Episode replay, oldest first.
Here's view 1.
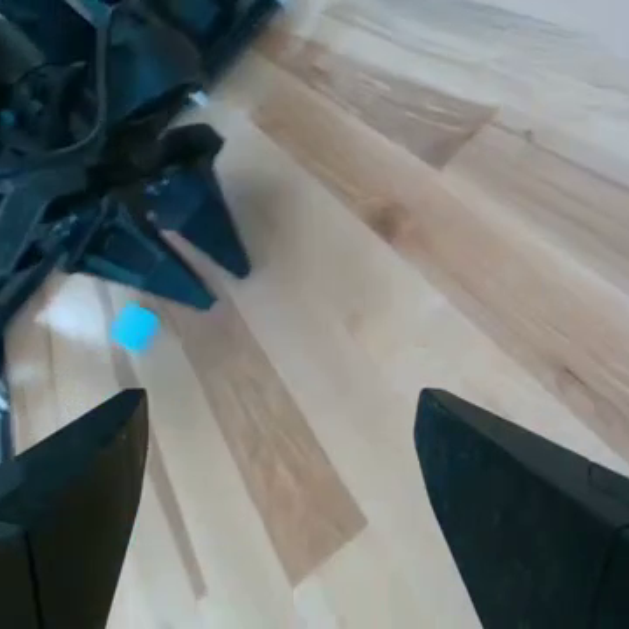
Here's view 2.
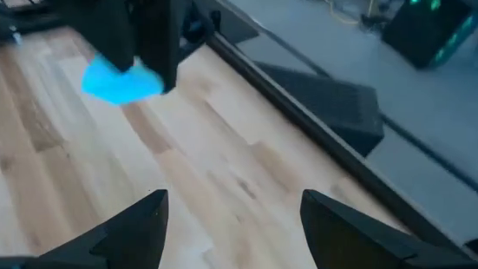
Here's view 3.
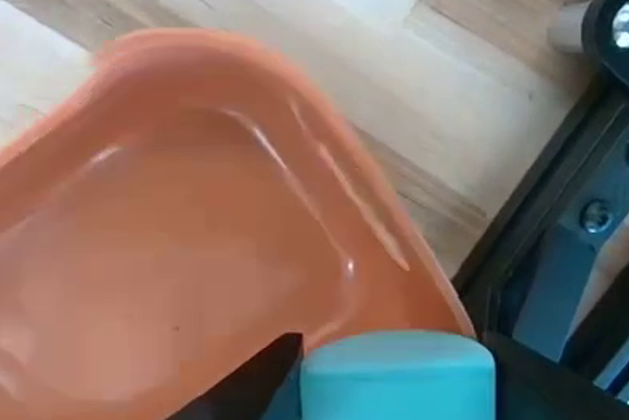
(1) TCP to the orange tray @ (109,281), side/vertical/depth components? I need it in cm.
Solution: Left 7.6 centimetres, then up 0.1 centimetres, then forward 4.1 centimetres.
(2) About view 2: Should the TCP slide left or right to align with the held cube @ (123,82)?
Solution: Left.
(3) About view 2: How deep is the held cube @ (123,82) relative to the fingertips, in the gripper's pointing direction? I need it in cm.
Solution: About 6.2 centimetres.
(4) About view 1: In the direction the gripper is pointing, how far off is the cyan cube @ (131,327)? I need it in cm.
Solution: About 28.9 centimetres.
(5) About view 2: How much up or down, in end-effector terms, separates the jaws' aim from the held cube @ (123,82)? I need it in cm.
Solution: Up 3.9 centimetres.
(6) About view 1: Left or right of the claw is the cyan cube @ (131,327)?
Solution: Left.
